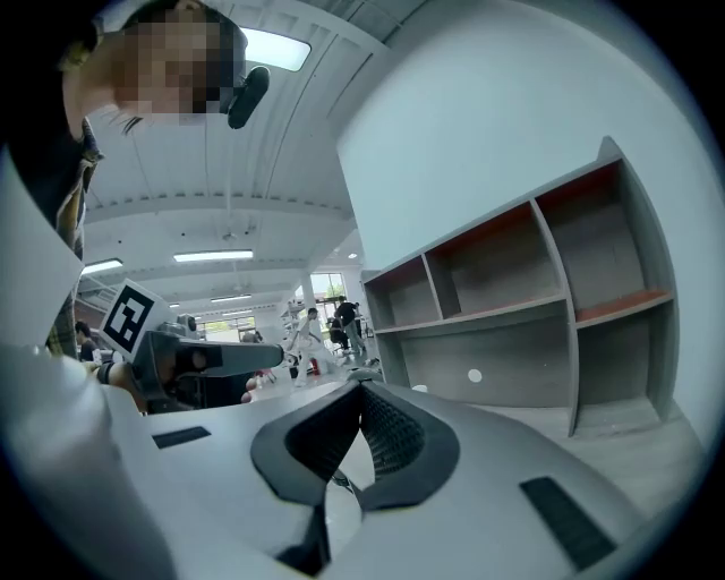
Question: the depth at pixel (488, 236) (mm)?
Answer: ~419 millimeters

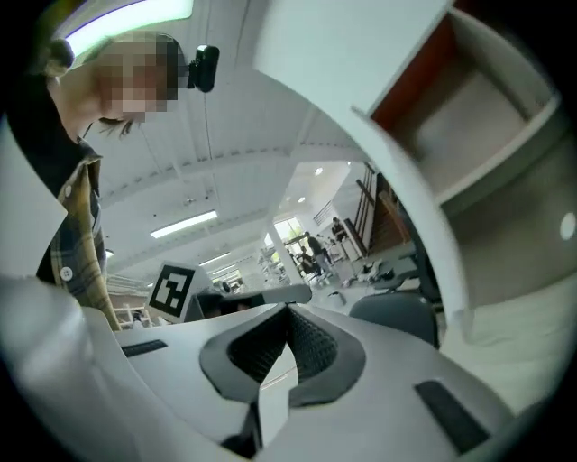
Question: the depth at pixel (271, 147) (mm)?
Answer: ~2035 millimeters

